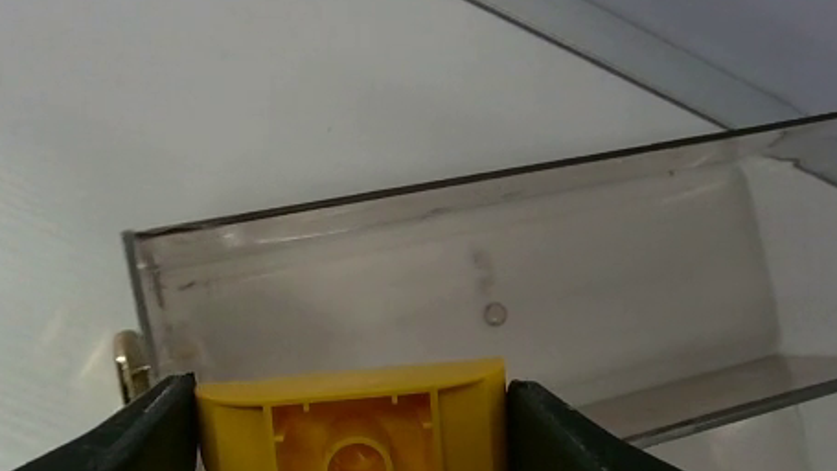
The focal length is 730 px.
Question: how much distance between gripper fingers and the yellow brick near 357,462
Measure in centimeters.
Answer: 2.4cm

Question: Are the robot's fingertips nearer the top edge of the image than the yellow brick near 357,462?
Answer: yes

